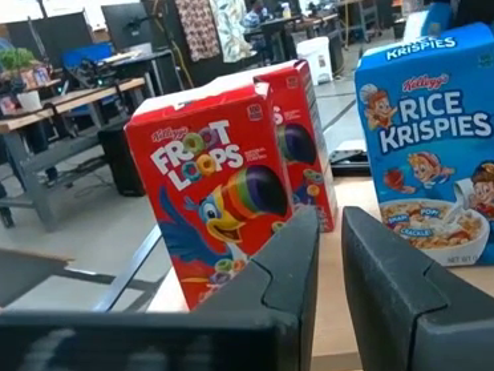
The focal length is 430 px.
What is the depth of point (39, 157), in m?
3.04
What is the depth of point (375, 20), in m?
4.84
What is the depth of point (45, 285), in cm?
229.8
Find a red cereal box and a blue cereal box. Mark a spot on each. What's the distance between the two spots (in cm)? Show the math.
Red cereal box: pixel (205, 150), depth ~ 21.6 cm
Blue cereal box: pixel (434, 88), depth ~ 21.2 cm
Offset across the image ~ 11.8 cm
Depth offset = 21.6 - 21.2 = 0.4 cm
Total distance = sqrt(offset across the image**2 + depth offset**2) = sqrt(11.8**2 + 0.4**2) = 11.8 cm
